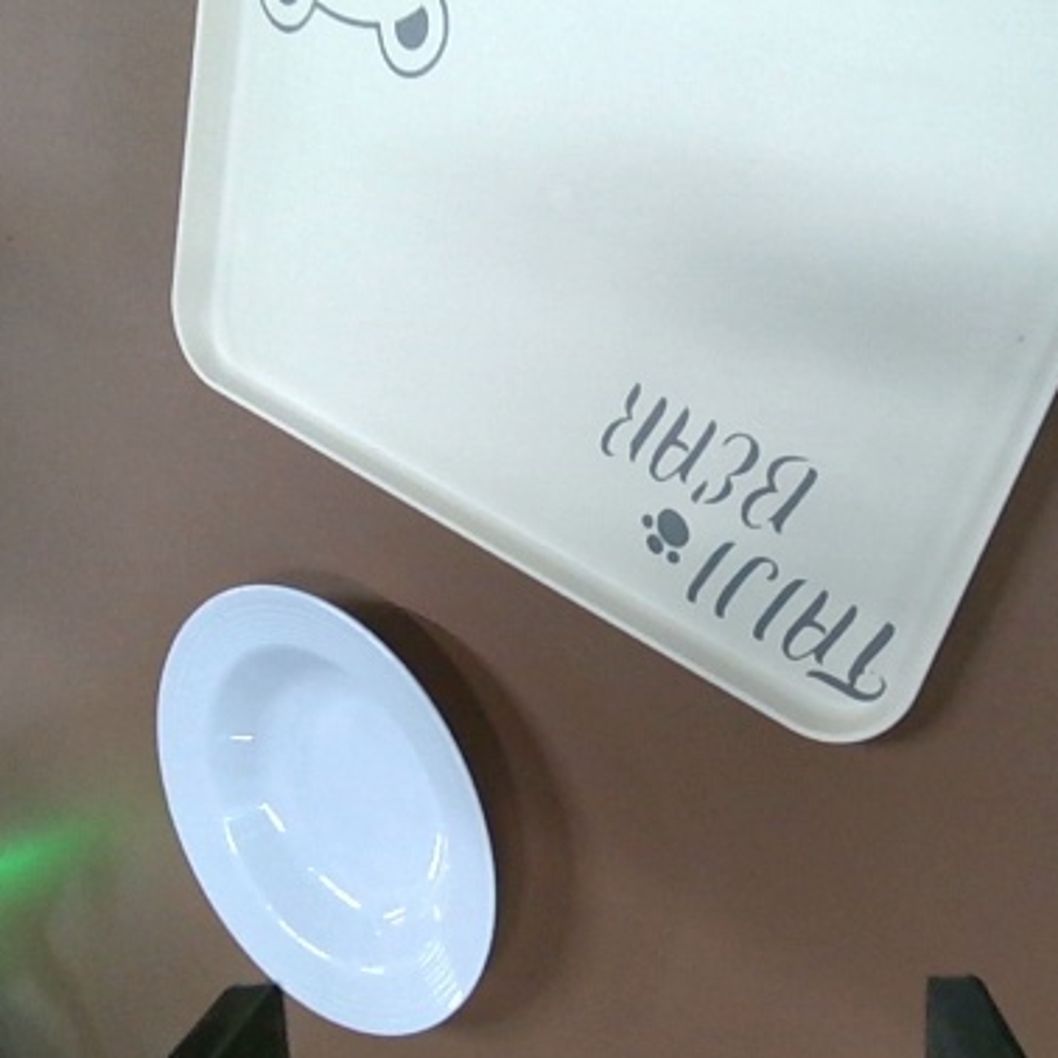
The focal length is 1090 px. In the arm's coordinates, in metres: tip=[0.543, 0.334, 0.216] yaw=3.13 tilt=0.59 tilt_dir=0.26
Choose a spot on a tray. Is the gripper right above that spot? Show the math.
Tray: at (678, 253)
Spot straight below the gripper: (1009, 636)
Gap right in the picture ≈ -0.118 m
Gap up in the picture ≈ 0.118 m
Picture right, in the arm's axes = (cos(yaw), sin(yaw)) = (cos(3.13), sin(3.13)) = (-1.000, 0.012)
Picture up, in the arm's axes = (-sin(yaw), cos(yaw)) = (-0.012, -1.000)
Move = gap right · picture right + gap up · picture up = -0.118 · (-1.000, 0.012) + 0.118 · (-0.012, -1.000) = (0.117, -0.119) m
New position = tip + move = (0.543, 0.334) + (0.117, -0.119) = (0.660, 0.215) m
Distance to move = √(0.117² + (-0.119)²) = 0.167 m
Lined up (within 0.02 m)? 0.167 ≥ 0.02, so no
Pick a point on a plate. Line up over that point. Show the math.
Plate: at (317, 776)
Spot straight below the gripper: (1009, 636)
Gap right in the picture ≈ -0.317 m
Gap up in the picture ≈ -0.116 m
Picture right, in the arm's axes = (cos(yaw), sin(yaw)) = (cos(3.13), sin(3.13)) = (-1.000, 0.012)
Picture up, in the arm's axes = (-sin(yaw), cos(yaw)) = (-0.012, -1.000)
Move = gap right · picture right + gap up · picture up = -0.317 · (-1.000, 0.012) + (-0.116) · (-0.012, -1.000) = (0.318, 0.112) m
New position = tip + move = (0.543, 0.334) + (0.318, 0.112) = (0.861, 0.446) m
Distance to move = √(0.318² + 0.112²) = 0.337 m
Lined up before the move (within 0.02 m)? 0.337 ≥ 0.02, so no
